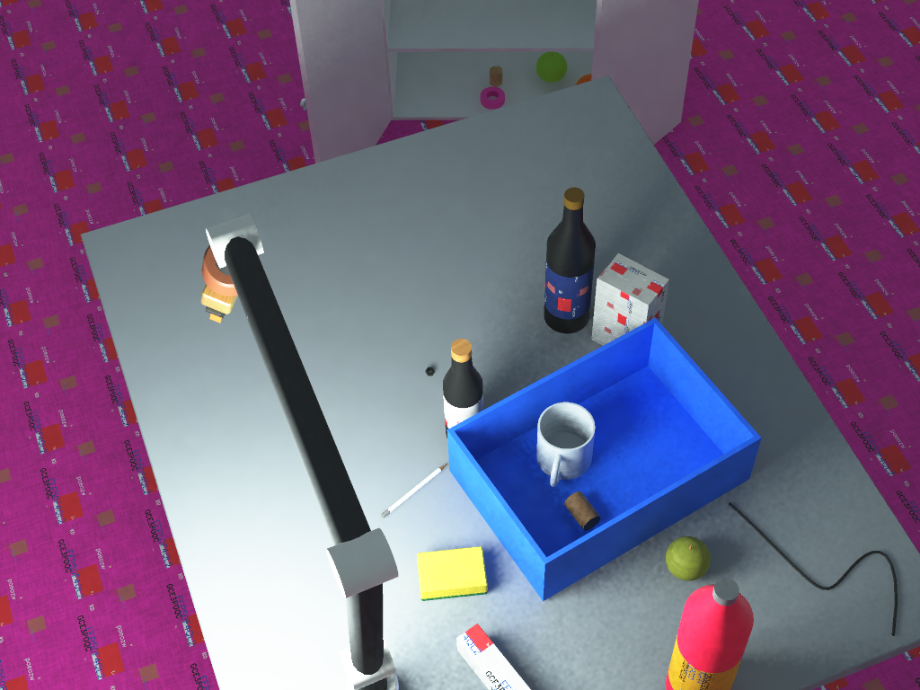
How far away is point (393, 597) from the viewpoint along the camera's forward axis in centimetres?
204.7

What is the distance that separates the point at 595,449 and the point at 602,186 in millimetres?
549

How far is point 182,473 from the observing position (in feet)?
7.145

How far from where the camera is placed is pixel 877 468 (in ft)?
9.922

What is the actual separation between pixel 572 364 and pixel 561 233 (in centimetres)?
20.1

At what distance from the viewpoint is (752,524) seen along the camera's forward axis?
209.8 cm

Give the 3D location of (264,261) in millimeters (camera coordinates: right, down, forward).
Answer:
(-337, -143, 2418)

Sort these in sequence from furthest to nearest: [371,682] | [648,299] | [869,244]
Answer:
[869,244]
[648,299]
[371,682]

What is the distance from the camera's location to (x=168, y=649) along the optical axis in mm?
2823

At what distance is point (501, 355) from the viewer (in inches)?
90.24

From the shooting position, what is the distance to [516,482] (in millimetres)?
2150

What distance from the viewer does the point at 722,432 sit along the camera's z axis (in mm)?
2138

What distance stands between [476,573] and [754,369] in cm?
58.5

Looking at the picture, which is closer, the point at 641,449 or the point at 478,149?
the point at 641,449

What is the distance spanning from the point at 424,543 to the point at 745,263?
1.539 metres

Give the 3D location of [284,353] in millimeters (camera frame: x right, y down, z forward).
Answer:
(-208, 10, 1661)

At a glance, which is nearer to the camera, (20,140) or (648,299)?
(648,299)
